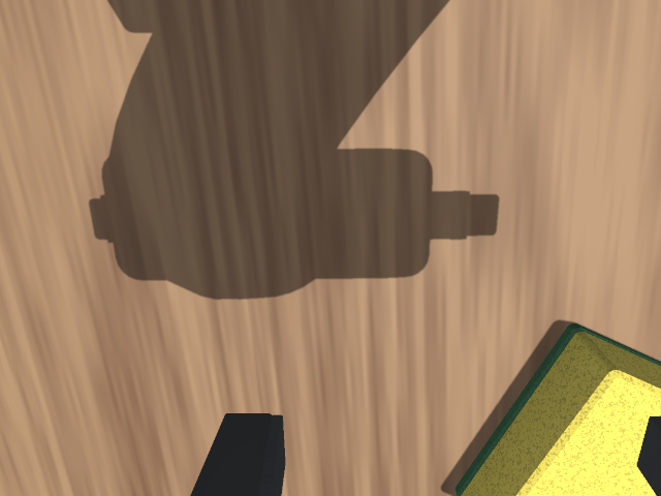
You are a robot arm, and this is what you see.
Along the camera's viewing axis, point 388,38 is 187 mm out.
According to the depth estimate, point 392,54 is 189 mm from the camera.
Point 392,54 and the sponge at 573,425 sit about 149 mm from each other.
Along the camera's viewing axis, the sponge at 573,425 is 198 mm out.
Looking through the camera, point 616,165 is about 202 mm away.
